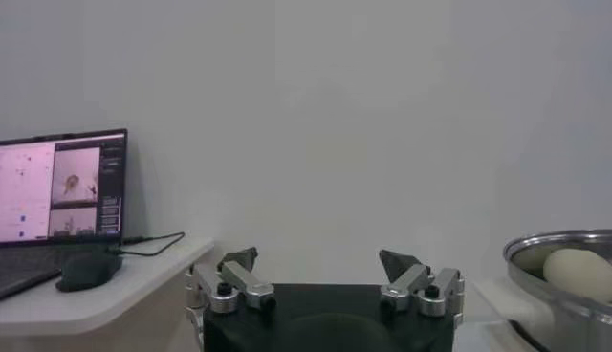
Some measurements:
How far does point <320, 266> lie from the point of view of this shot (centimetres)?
66.3
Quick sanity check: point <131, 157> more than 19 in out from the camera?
yes
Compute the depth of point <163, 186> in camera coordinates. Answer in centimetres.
70.2
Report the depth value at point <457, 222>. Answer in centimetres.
62.3
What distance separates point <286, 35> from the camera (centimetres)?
65.3
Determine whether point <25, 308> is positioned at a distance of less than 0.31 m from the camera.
no
